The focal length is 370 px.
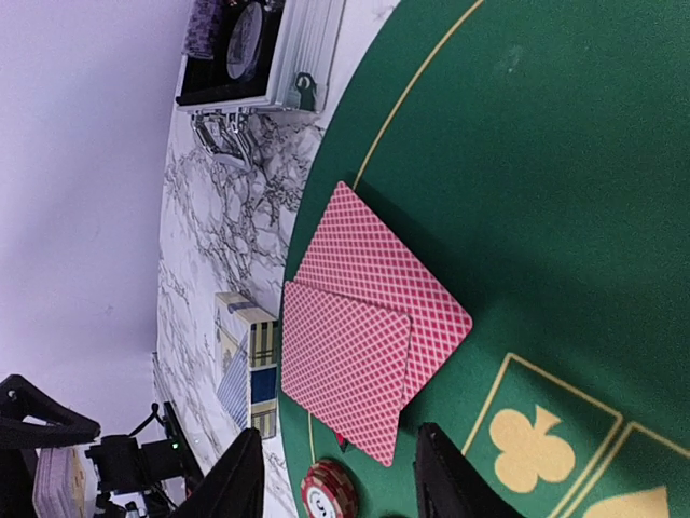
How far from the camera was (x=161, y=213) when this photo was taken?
0.505 meters

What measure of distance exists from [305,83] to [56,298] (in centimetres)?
56.4

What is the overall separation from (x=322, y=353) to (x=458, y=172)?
0.098m

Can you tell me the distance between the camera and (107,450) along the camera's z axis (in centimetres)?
40.0

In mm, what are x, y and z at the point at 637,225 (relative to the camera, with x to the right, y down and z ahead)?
(78, -8, 74)

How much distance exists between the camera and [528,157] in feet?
0.326

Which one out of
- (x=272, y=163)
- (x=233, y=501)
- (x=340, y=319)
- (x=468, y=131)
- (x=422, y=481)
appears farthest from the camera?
(x=272, y=163)

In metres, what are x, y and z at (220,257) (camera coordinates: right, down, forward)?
(-0.098, 0.001, 0.304)

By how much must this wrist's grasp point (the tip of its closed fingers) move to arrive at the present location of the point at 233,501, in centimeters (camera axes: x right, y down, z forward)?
(-2.3, 0.1, -2.7)

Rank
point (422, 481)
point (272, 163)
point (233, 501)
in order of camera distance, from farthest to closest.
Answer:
point (272, 163), point (422, 481), point (233, 501)

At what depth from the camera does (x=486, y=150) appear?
0.111 metres

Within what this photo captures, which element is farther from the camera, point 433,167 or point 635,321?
point 433,167

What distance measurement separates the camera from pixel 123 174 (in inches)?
19.25

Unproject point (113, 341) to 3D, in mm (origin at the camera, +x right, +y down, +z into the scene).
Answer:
(-398, 152, 573)

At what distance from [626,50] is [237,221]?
0.256 m

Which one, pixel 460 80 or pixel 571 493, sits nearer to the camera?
pixel 571 493

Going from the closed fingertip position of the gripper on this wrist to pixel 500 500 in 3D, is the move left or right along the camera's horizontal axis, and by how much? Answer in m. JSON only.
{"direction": "right", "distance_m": 0.031}

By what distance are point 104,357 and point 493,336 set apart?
2.226ft

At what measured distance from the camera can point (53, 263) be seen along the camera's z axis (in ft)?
1.529

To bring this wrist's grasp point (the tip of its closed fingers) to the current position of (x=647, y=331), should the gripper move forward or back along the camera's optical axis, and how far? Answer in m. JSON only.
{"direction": "back", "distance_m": 0.022}

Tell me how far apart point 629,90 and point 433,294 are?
0.290ft

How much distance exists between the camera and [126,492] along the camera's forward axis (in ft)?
1.253

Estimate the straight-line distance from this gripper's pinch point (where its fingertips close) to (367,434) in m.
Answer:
0.048

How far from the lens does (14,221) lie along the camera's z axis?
407 millimetres

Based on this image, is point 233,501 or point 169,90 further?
point 169,90

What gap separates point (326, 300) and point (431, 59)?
0.111 meters

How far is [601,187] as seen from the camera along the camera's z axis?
82 mm
